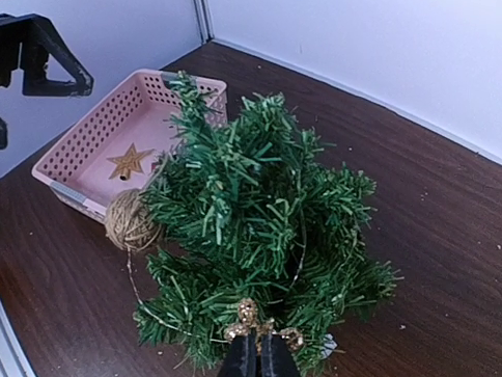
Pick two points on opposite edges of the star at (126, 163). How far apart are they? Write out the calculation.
Real size: about 8.0 cm
Opposite edges: (112, 173), (151, 149)
Size in pixels = sqrt((151 - 112)^2 + (173 - 149)^2) = 46 px
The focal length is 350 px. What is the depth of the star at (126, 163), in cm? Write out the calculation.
Distance from the camera = focal length * real size / size in pixels = 350 * 8.0 / 46 = 60.9 cm
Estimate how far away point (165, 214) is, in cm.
23.8
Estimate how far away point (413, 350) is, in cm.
33.0
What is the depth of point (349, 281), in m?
0.186
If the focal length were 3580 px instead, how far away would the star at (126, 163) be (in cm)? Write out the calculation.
Distance from the camera = focal length * real size / size in pixels = 3580 * 8.0 / 46 = 622.6 cm
